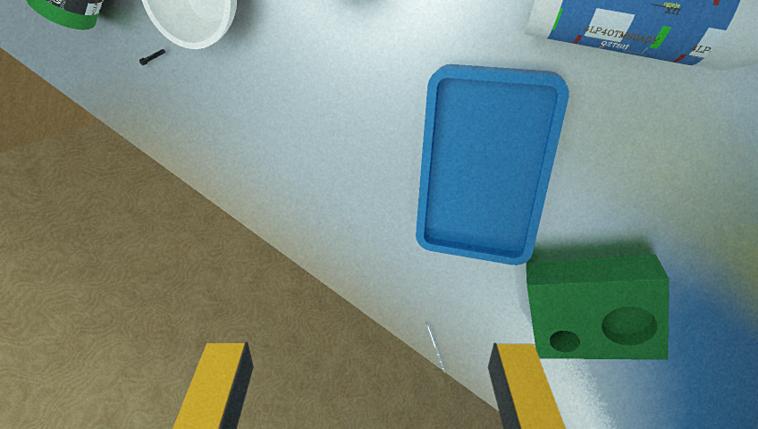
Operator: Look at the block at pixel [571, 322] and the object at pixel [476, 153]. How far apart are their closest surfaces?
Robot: Around 1.1 centimetres.
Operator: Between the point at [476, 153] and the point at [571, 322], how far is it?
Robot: Around 16.5 centimetres.
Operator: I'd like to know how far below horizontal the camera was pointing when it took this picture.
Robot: Around 59°.
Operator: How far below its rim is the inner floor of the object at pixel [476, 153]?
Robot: Around 1.2 centimetres.
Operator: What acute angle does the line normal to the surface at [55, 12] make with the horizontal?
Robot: Around 57°.
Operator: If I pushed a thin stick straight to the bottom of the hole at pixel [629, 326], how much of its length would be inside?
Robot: Around 1.4 centimetres.
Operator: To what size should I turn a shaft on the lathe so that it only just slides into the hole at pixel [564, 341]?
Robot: Around 2.5 centimetres.
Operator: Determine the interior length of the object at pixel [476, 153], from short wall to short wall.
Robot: Around 14.6 centimetres.
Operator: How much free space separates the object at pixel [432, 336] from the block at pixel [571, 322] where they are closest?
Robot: Around 10.3 centimetres.
